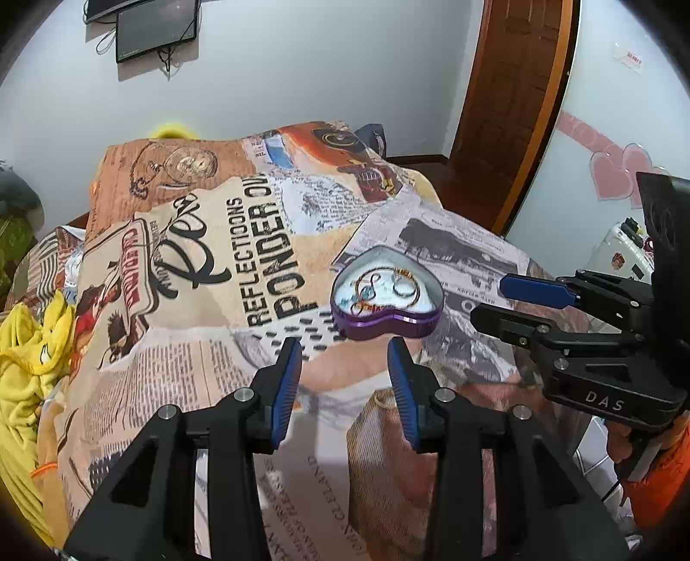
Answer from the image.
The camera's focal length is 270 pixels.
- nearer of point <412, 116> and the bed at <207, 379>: bed at <207, 379>
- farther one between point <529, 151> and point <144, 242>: point <529, 151>
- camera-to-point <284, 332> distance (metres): 0.232
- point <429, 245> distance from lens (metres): 0.329
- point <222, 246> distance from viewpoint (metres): 0.299
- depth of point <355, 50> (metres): 1.096
